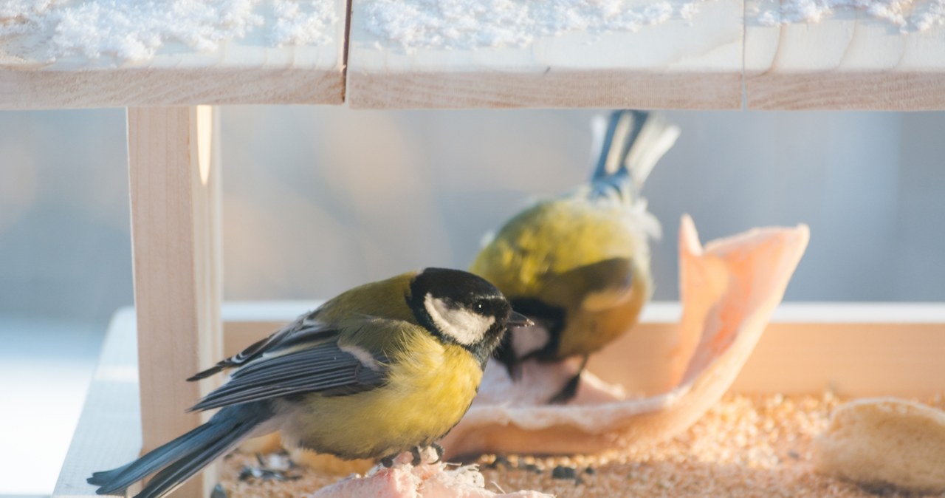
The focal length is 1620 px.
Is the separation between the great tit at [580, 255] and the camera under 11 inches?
no
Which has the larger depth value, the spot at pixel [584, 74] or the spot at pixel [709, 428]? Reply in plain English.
Probably the spot at pixel [709, 428].
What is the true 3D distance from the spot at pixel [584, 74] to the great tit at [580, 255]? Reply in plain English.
Roughly 5.9 inches in a straight line.
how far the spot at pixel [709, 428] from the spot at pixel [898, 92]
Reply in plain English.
Roughly 6.6 inches.
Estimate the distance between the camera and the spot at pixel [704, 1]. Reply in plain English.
Somewhere near 15.4 inches.
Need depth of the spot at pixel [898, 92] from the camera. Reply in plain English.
The depth is 14.7 inches.
